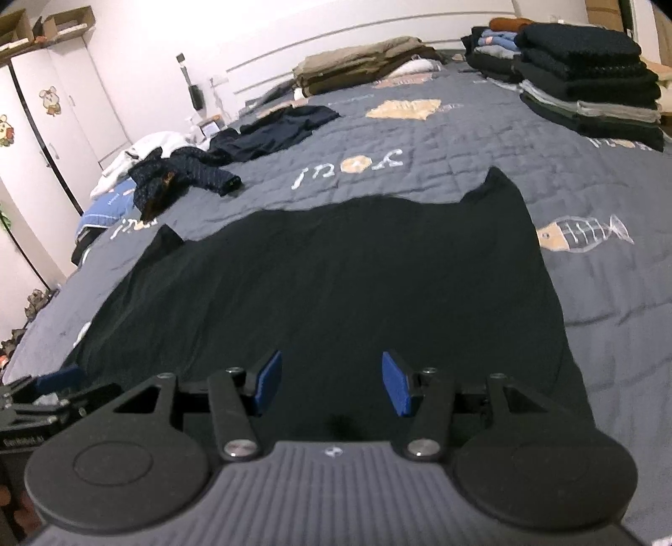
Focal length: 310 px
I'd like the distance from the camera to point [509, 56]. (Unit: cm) I'd say 66.9 centimeters.
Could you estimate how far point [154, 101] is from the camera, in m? Roughly 1.766 meters from the viewpoint.
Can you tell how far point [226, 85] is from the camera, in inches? It's about 64.6 inches away.
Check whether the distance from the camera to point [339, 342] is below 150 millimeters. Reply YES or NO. NO.
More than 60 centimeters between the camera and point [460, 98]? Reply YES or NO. YES.
